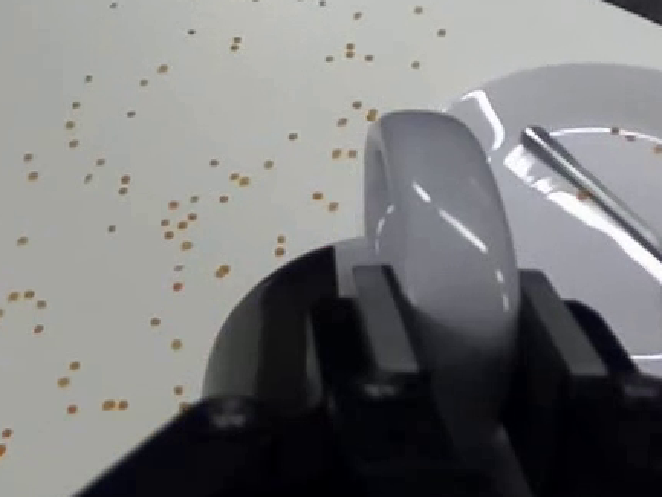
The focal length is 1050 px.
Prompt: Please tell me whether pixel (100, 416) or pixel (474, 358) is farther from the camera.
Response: pixel (100, 416)

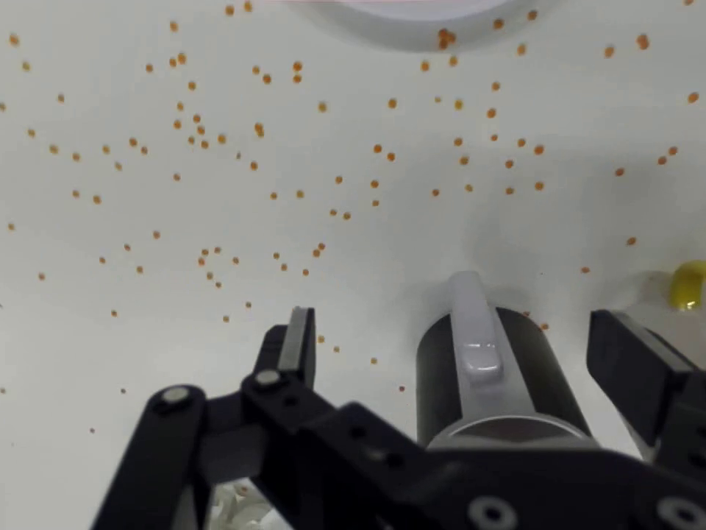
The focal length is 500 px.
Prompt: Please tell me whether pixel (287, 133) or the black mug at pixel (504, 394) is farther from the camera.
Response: pixel (287, 133)

